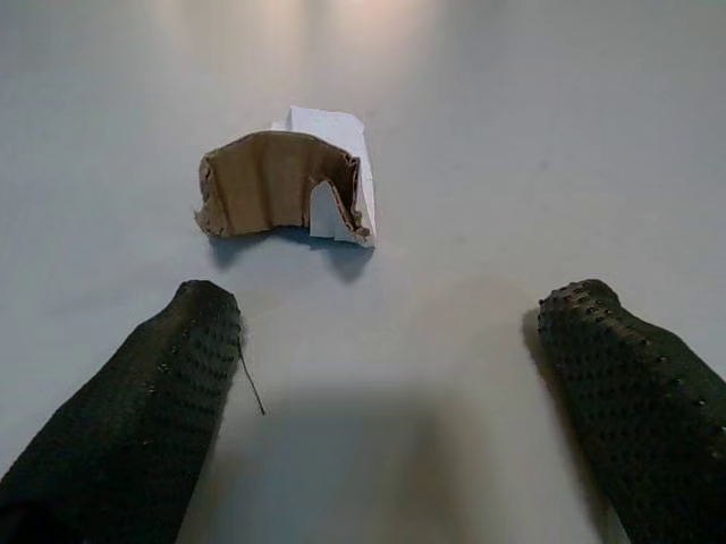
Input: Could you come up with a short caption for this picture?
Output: Torn cardboard before a robot gripper
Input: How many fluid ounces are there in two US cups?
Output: There are 16 US fluid ounces in two US cups.
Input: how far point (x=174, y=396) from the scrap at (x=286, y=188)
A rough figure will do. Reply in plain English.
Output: It's about 6 cm.
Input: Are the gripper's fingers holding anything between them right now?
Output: No, the fingers are open with nothing gripped between them.
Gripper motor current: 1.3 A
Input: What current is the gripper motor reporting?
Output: The gripper motor is reporting a current of 1.3 A.
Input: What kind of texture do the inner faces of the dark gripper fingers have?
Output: Small raised bumps
